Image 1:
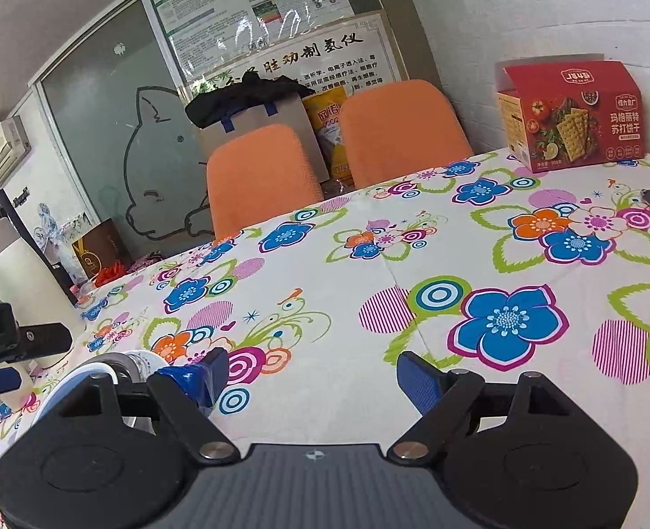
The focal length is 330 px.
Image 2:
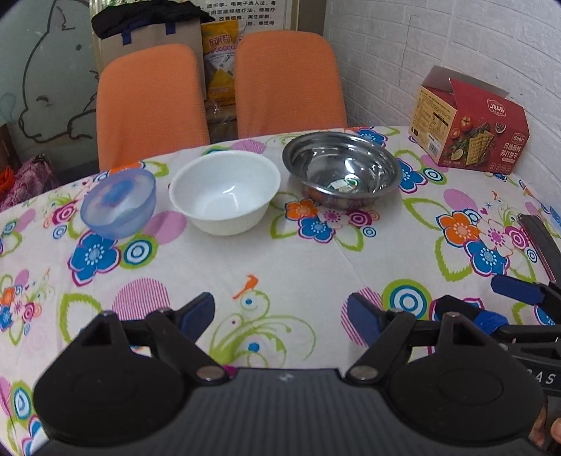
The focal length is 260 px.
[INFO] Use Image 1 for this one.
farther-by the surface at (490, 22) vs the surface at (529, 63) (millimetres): 251
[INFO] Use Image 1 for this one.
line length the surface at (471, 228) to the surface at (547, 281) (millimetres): 122
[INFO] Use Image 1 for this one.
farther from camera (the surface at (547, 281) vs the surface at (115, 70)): surface at (115, 70)
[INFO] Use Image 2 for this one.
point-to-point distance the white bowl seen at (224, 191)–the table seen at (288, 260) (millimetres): 122
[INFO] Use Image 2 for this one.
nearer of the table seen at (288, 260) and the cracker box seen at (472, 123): table
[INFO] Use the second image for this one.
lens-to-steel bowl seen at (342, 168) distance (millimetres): 332
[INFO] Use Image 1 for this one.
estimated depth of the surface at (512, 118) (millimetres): 406
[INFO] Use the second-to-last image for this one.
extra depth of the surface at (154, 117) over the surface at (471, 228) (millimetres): 1004
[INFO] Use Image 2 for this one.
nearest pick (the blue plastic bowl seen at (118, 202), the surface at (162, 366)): surface at (162, 366)
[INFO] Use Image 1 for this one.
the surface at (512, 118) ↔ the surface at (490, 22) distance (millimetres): 501
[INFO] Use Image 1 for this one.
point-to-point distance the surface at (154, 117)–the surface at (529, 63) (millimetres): 1548
